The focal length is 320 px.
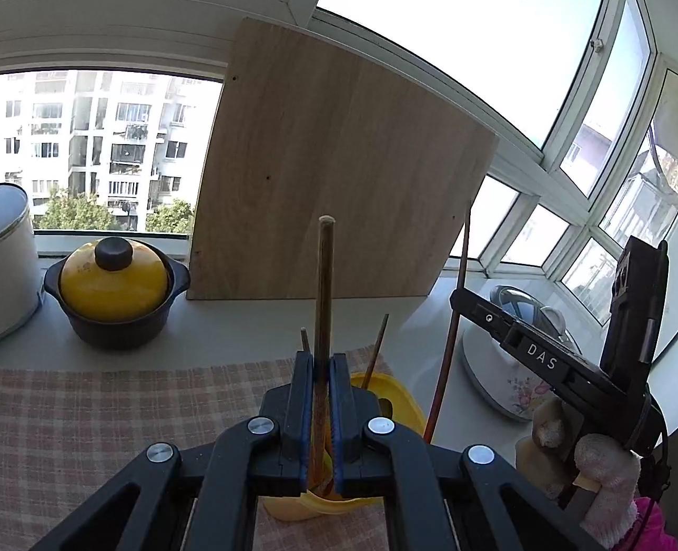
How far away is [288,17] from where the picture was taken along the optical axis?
1.056 ft

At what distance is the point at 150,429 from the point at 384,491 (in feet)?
1.088

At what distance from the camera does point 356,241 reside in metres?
0.567

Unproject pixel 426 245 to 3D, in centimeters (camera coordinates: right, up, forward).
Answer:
(18.6, 6.3, 66.9)

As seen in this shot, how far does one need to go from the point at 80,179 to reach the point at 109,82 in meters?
0.165

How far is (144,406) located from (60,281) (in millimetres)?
186

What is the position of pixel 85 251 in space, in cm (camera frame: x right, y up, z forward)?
(-31.6, 3.2, 31.5)

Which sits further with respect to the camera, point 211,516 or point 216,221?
point 216,221

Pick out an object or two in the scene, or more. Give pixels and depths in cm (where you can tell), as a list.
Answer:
- pink checked cloth (79, 421): 24.4 cm
- brown wooden chopstick (325, 273)
- yellow plastic utensil holder (405, 400): 29.9 cm

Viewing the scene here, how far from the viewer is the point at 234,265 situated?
47.4 cm

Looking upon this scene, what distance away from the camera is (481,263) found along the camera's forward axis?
107.1 cm

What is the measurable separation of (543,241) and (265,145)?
141.9 centimetres

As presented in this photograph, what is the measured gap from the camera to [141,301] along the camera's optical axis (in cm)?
32.5

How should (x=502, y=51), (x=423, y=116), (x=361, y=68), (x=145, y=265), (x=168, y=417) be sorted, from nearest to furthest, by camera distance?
(x=168, y=417) < (x=145, y=265) < (x=361, y=68) < (x=423, y=116) < (x=502, y=51)

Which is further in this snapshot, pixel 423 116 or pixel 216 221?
pixel 423 116

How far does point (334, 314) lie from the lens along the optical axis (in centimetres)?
58.5

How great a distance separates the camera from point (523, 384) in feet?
1.547

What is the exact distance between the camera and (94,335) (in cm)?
29.7
